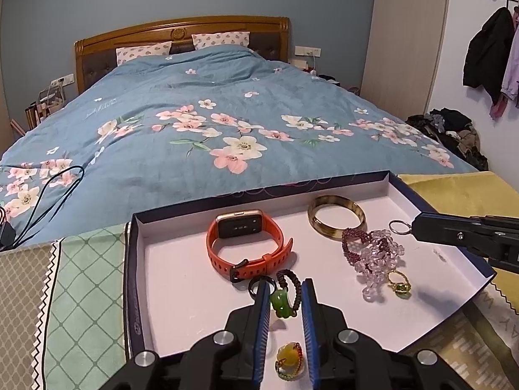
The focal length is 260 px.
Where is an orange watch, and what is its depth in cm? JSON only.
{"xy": [247, 222], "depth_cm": 23.3}
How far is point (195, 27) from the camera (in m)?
1.51
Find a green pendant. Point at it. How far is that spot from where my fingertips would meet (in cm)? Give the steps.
Where the fingertips would meet: at (283, 289), depth ~ 13.1 cm
Green pendant: at (280, 297), depth ~ 12.7 cm
Ahead = object depth - fingertip depth = 12.7 - 13.1 = -0.4 cm
Right of the fingertips ~ -0.2 cm
Down from the fingertips ~ 0.3 cm
Total distance = sqrt(ahead**2 + right**2 + down**2) = sqrt((-0.4)**2 + (-0.2)**2 + 0.3**2) = 0.5 cm
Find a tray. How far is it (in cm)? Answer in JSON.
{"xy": [176, 300], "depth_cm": 18.3}
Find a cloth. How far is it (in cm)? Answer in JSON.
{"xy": [481, 72], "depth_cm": 102.6}
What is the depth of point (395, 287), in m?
0.20
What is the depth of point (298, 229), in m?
0.26
